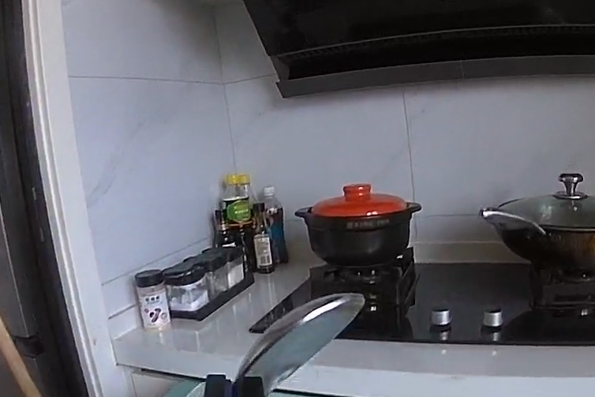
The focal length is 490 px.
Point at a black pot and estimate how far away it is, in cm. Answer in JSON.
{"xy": [367, 241], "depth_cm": 87.4}
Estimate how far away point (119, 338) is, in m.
0.914
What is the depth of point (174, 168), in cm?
108.8
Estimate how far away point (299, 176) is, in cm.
124.9
